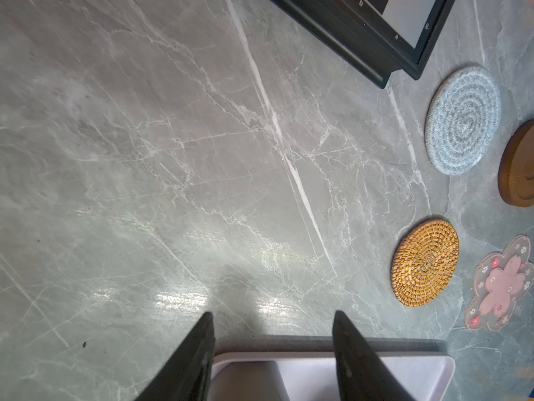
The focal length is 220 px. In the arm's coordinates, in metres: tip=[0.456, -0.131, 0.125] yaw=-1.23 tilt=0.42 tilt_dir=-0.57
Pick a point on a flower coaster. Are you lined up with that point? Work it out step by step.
Flower coaster: at (505, 273)
Where the gripper would land: (234, 232)
Offset right in the image: about 0.408 m
Offset up in the image: about -0.113 m
Image right, in the arm's axes = (cos(yaw), sin(yaw)) = (cos(-1.23), sin(-1.23)) = (0.334, -0.942)
Image up, in the arm's axes = (-sin(yaw), cos(yaw)) = (0.942, 0.334)
Move = offset right * image right + offset up * image up = 0.408 * (0.334, -0.942) + (-0.113) * (0.942, 0.334) = (0.030, -0.422) m
Target = tip + move = (0.456, -0.131) + (0.030, -0.422) = (0.486, -0.553) m
Length of the move = sqrt(0.030^2 + (-0.422)^2) = 0.423 m
Lined up (within 0.02 m)? 0.423 >= 0.02, so no
